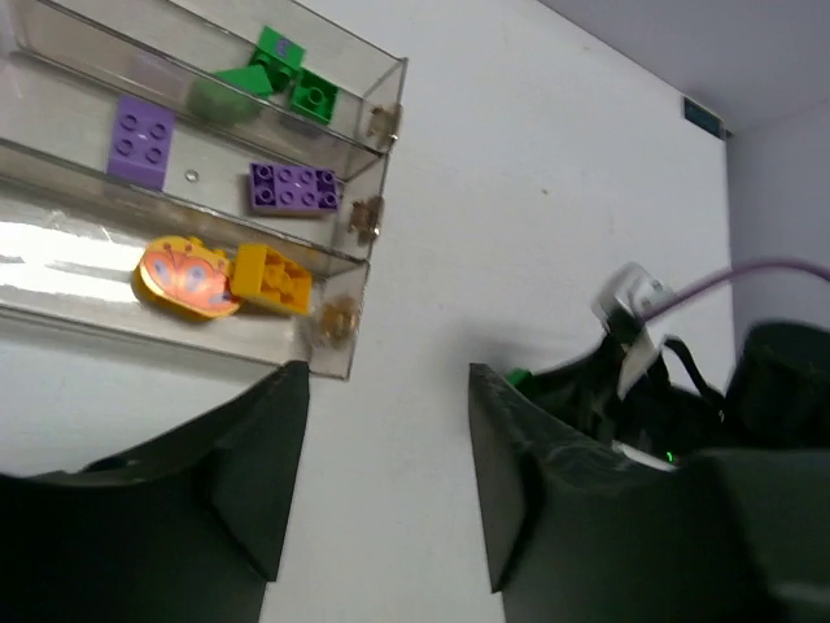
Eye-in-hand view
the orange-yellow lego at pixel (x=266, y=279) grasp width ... 3.4 centimeters
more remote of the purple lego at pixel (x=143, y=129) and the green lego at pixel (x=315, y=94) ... the green lego
